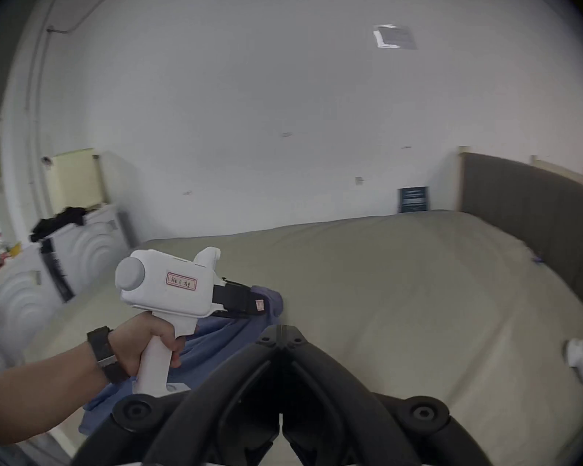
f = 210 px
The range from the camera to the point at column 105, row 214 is 1020 mm.
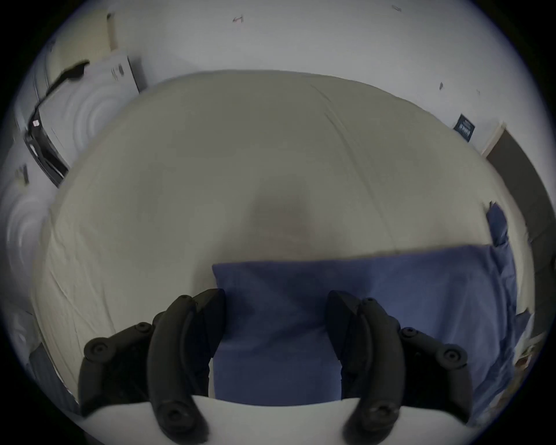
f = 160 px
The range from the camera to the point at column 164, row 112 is 245 mm.
